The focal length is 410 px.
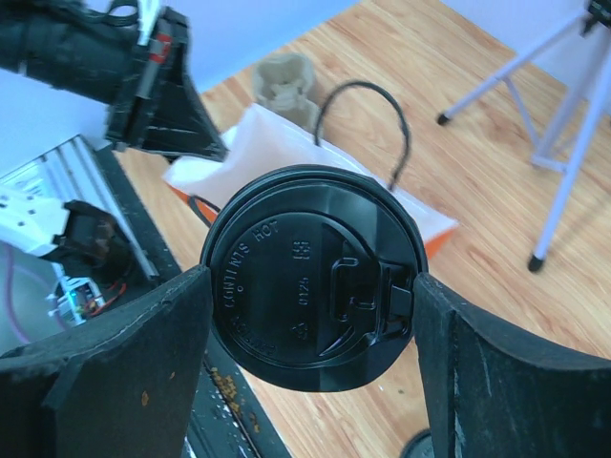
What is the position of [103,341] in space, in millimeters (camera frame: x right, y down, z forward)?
(-40, 22, 84)

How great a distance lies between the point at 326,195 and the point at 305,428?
44.7cm

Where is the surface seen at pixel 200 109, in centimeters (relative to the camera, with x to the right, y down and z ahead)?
(-8.5, -9.7, 33.5)

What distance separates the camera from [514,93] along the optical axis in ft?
1.805

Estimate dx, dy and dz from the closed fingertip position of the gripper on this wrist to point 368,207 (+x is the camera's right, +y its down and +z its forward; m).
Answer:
(0.021, -0.025, 0.002)

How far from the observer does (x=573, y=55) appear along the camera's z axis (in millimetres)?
639

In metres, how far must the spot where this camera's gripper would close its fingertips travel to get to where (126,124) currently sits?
0.223

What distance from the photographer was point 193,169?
43.3 cm

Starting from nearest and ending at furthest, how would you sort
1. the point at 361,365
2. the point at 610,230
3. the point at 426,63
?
the point at 361,365 → the point at 610,230 → the point at 426,63

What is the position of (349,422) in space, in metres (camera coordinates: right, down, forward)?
(0.056, 0.241, 0.508)

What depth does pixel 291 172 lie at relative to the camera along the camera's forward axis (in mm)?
154

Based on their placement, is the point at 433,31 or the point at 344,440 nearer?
the point at 344,440

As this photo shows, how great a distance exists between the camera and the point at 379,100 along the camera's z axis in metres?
0.729

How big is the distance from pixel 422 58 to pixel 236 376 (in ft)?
2.101

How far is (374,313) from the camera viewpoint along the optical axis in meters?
0.146

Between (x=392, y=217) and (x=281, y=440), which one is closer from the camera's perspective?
(x=392, y=217)

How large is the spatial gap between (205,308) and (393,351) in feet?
0.222

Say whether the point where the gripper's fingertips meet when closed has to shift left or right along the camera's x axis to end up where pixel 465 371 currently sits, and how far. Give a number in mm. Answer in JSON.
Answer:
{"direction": "right", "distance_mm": 32}

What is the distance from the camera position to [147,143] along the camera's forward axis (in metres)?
0.336

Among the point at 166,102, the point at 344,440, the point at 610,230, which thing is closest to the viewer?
the point at 166,102

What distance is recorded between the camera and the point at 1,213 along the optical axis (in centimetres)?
47.3

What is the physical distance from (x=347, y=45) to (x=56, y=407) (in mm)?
845

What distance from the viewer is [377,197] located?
154mm

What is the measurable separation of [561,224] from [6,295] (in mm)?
860

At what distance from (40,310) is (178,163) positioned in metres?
0.399

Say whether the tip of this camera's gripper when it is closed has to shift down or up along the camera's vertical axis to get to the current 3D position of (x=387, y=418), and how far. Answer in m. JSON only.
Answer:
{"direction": "down", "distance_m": 0.218}

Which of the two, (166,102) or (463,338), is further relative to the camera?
(166,102)
